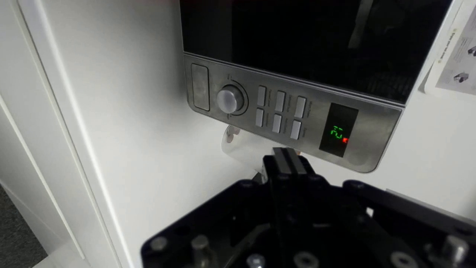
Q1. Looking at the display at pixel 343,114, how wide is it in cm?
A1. 2.3

